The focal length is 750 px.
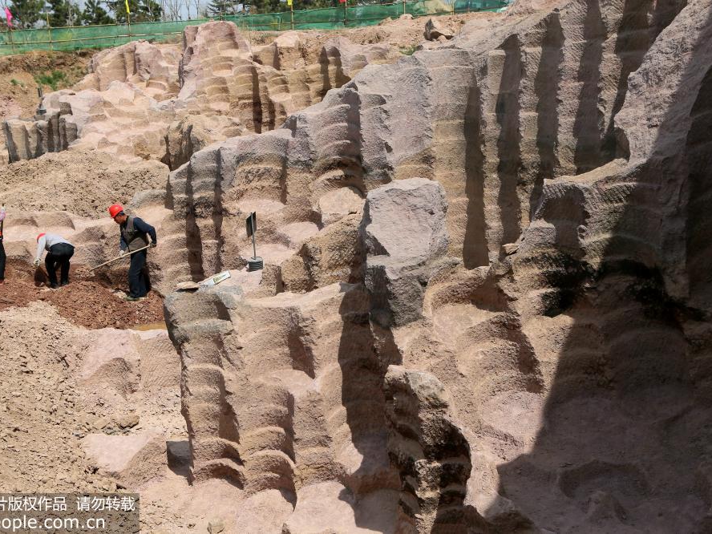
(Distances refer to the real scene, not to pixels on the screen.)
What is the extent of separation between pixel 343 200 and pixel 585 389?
4303mm

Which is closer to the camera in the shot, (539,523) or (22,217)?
(539,523)

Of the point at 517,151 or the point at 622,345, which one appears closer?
the point at 622,345

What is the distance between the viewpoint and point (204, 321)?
6.36 meters

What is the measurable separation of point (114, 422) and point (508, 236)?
4.59 metres

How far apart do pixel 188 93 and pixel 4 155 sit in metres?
7.07

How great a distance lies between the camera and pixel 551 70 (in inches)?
301

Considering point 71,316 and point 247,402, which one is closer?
point 247,402

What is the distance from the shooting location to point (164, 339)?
8.79 metres

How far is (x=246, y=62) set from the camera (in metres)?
17.7

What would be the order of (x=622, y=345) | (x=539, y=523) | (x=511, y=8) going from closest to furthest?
(x=539, y=523) → (x=622, y=345) → (x=511, y=8)

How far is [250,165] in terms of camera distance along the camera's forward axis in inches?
388

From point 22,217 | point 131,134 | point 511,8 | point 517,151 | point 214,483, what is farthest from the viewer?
point 131,134

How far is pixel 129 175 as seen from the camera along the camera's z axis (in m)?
12.6

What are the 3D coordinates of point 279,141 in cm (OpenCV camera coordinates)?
(-98, -161, 957)

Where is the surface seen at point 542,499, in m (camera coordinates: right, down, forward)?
(1.17, 1.46, 4.71)

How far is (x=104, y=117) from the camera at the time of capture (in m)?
16.2

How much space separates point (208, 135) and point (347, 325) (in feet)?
23.9

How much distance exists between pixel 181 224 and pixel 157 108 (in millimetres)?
6352

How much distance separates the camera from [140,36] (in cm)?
3088

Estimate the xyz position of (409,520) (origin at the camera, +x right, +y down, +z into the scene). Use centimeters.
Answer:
(36, 172, 506)

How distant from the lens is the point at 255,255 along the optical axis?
8445 mm

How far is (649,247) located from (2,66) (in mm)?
30121
